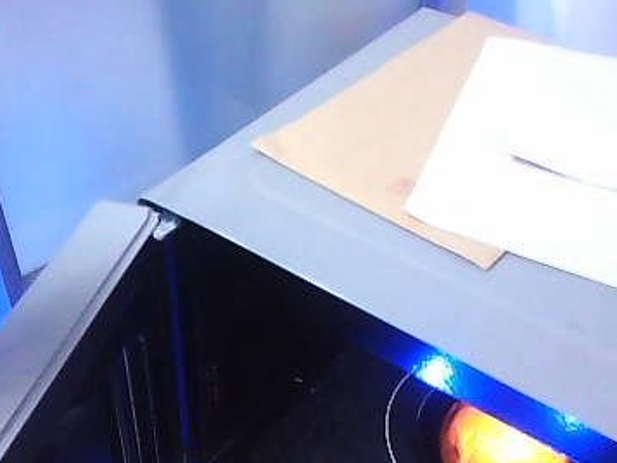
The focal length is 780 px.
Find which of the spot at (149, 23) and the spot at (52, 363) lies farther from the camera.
The spot at (149, 23)
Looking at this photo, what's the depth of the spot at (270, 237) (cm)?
About 36.8 centimetres
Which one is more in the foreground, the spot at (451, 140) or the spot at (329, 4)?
The spot at (451, 140)
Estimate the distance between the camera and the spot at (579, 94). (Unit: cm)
About 47.2 centimetres
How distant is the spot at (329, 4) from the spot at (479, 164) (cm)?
About 38.9 centimetres
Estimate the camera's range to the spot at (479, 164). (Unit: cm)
About 41.3 centimetres
